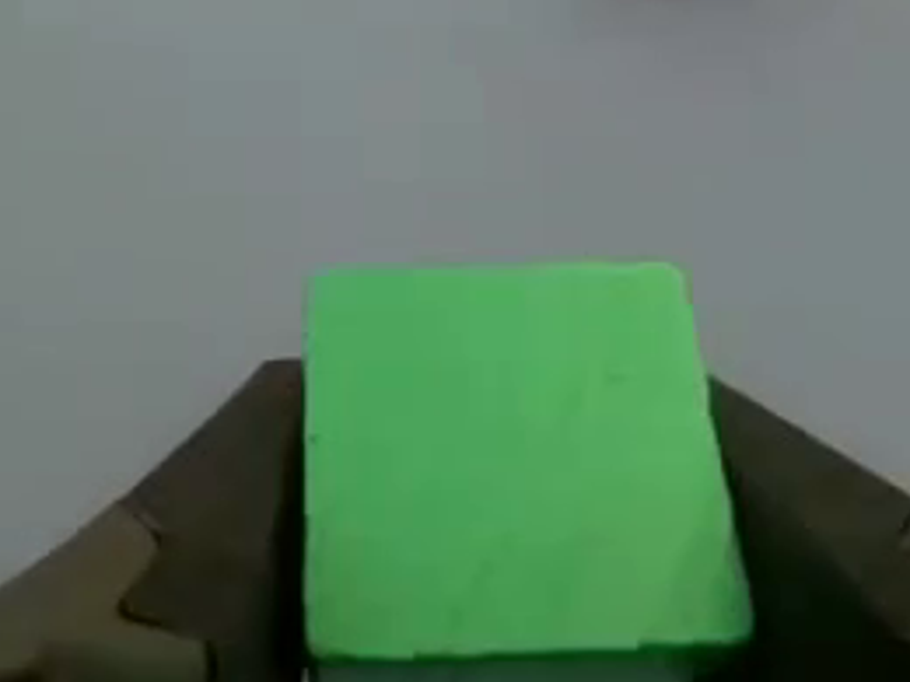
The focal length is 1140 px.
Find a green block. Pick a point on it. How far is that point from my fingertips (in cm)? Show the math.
Where the fingertips would meet: pixel (472, 407), depth ≈ 10.9 cm
Green block: pixel (523, 463), depth ≈ 8.3 cm
Ahead = object depth - fingertip depth = 8.3 - 10.9 = -2.6 cm
Right of the fingertips ≈ 0.1 cm
Down from the fingertips ≈ 0.0 cm
Straight-line distance = √(ahead² + right² + down²) = √((-2.6)² + 0.1² + 0.0²) = 2.6 cm
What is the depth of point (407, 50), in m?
0.204
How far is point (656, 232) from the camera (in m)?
0.192
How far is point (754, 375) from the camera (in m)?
0.180
